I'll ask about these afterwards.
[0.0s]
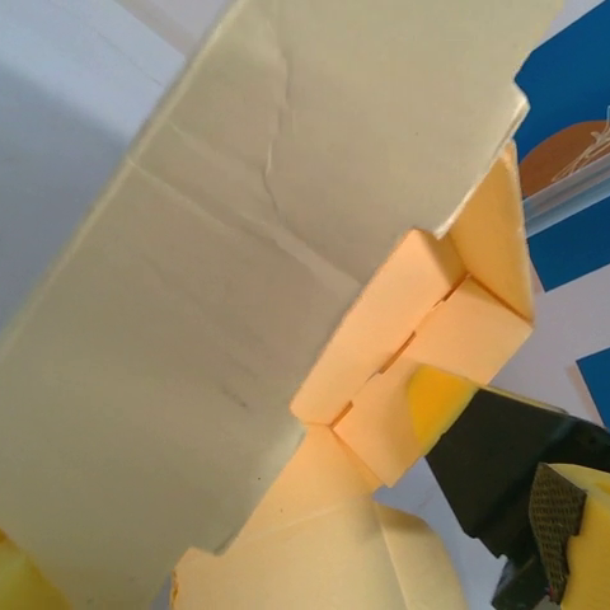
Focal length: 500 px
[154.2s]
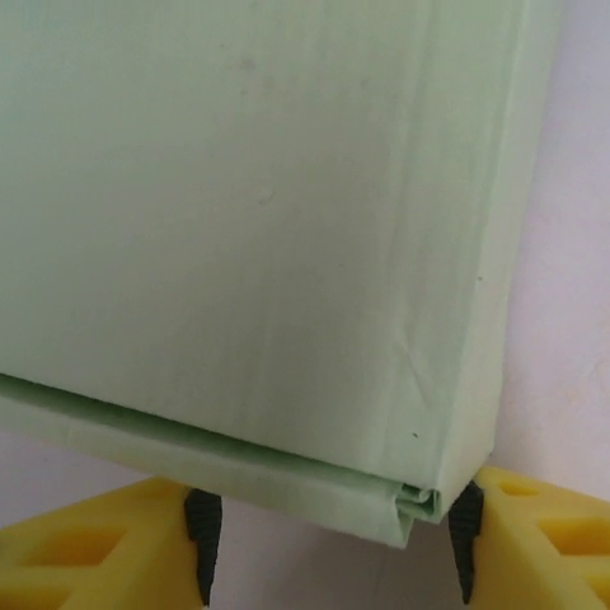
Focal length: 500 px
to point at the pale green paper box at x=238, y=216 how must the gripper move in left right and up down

Left 0.014 m, then up 0.053 m

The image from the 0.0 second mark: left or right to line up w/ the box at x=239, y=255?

Left

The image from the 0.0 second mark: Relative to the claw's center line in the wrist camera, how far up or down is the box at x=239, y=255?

Up 0.050 m

